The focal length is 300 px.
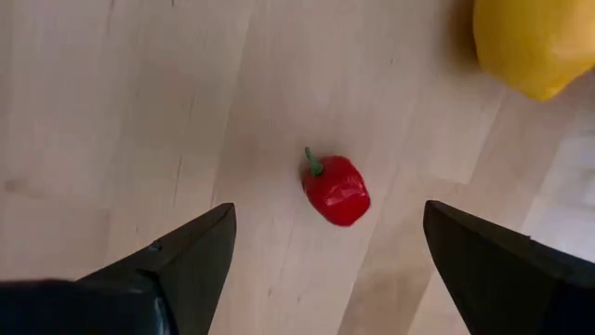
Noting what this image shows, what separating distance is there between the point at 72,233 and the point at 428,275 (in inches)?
8.16

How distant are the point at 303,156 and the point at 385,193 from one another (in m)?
0.053

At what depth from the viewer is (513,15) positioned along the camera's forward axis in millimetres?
124

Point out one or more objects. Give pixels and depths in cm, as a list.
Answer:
- small red fruit (336, 190): 14.6 cm

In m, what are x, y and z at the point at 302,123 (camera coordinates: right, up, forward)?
(0.003, 0.023, 0.159)

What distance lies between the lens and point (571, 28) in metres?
0.120

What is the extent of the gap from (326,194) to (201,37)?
0.095 meters

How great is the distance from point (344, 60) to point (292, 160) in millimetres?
58

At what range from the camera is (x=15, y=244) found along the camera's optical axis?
0.151 meters

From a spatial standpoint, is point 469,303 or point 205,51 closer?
point 469,303

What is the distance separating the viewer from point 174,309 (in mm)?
69

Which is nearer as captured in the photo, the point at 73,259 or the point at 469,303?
the point at 469,303

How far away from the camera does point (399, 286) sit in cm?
19.3

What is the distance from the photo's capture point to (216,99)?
5.90 inches

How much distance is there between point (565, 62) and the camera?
0.126 metres

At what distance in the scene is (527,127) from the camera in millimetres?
179

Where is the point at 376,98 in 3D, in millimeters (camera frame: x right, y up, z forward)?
(43, 37, 162)

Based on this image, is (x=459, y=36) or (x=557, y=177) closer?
(x=459, y=36)
